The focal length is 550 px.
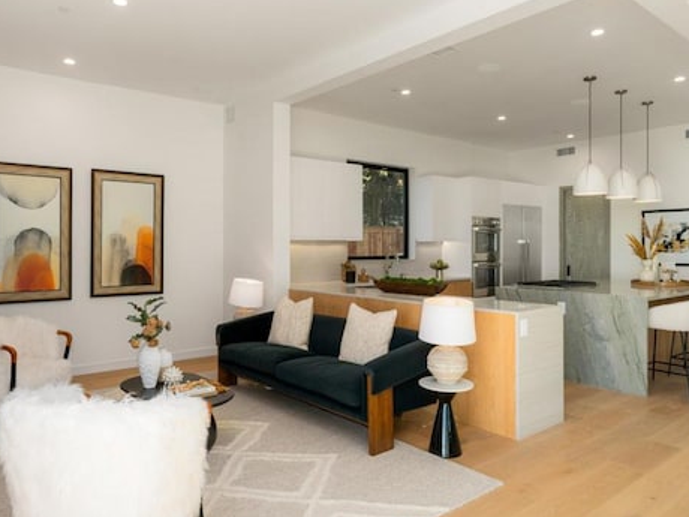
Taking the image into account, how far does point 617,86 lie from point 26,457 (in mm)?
6342

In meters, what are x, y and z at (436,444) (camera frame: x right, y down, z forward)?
(0.60, 1.22, 3.65)

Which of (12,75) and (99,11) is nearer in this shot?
(99,11)

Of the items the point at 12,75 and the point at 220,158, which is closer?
the point at 12,75

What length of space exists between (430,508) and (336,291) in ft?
9.59

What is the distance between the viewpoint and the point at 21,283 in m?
5.19

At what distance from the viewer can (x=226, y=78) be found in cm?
563

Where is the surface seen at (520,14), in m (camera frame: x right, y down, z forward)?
(1.17, -1.63, 3.70)

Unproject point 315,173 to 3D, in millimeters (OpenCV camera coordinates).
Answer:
(-356, -1027, 6568)

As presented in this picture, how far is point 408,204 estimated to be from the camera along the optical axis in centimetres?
824

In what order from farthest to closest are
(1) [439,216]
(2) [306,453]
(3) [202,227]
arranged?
(1) [439,216] → (3) [202,227] → (2) [306,453]

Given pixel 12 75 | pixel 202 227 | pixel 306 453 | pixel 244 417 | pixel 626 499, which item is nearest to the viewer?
pixel 626 499

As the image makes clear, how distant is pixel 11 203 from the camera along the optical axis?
5112mm

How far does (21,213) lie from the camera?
5.17 m

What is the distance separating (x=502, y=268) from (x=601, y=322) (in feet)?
10.8

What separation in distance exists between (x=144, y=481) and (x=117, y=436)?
0.21m

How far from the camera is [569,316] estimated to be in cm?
559

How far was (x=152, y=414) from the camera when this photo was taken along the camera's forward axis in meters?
2.03

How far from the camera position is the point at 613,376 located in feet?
17.4

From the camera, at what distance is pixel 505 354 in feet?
13.3

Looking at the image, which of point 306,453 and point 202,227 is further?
point 202,227

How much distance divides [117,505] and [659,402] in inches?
182

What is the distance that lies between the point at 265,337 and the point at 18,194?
277 cm
